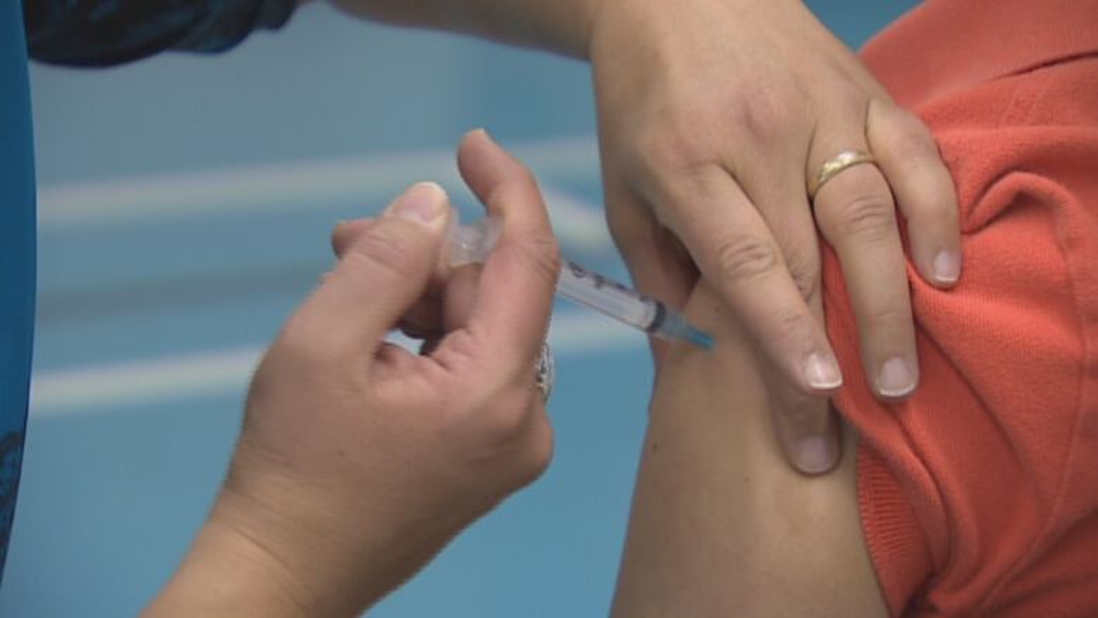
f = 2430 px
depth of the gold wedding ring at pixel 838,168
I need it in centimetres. Looks like 69.2 centimetres.
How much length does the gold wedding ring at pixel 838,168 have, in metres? I'd put the gold wedding ring at pixel 838,168 at 0.019 metres.
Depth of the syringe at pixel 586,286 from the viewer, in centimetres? Close to 69.7 centimetres.
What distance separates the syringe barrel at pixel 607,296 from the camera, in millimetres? Depth: 700 millimetres.
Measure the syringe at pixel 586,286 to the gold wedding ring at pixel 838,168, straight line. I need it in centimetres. About 7.9 centimetres.
